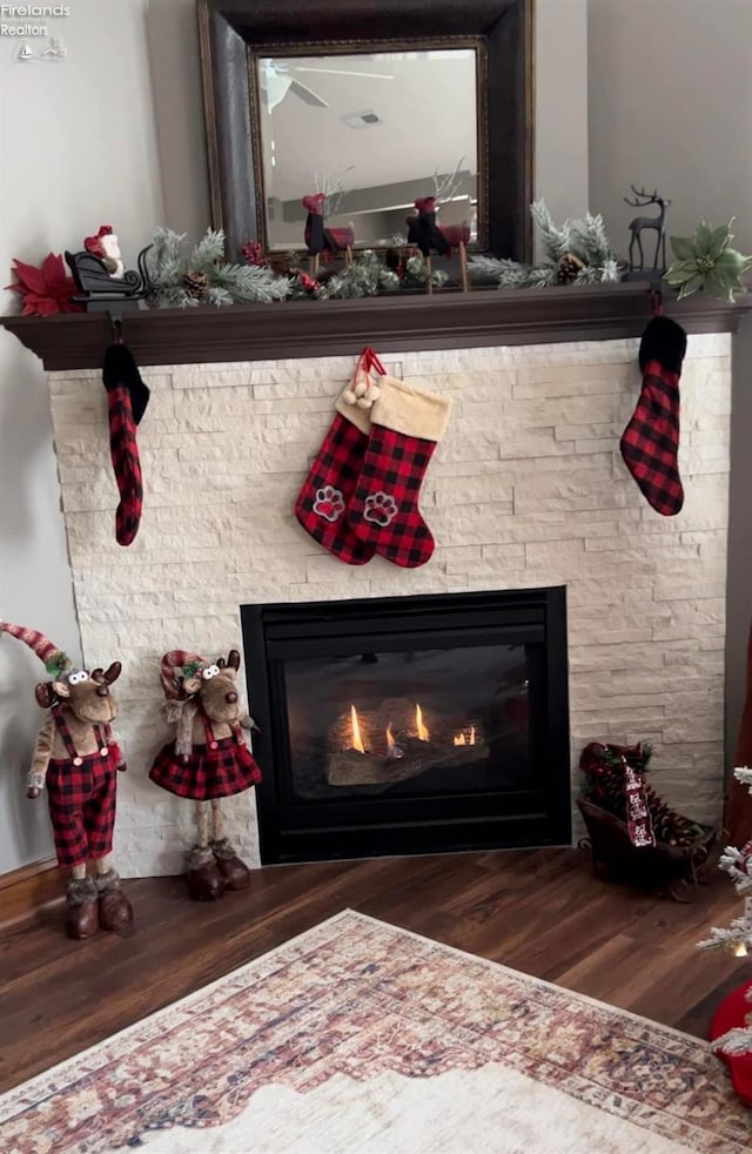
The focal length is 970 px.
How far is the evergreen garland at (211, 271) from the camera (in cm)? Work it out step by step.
Edge pixels: (148, 283), (291, 280)
True size ≈ 32.8 cm
Apparent size = √((291 - 148)² + (283 - 280)²) = 143 px
Depth = focal length × true size / apparent size = 970 × 32.8 / 143 = 222.5 cm
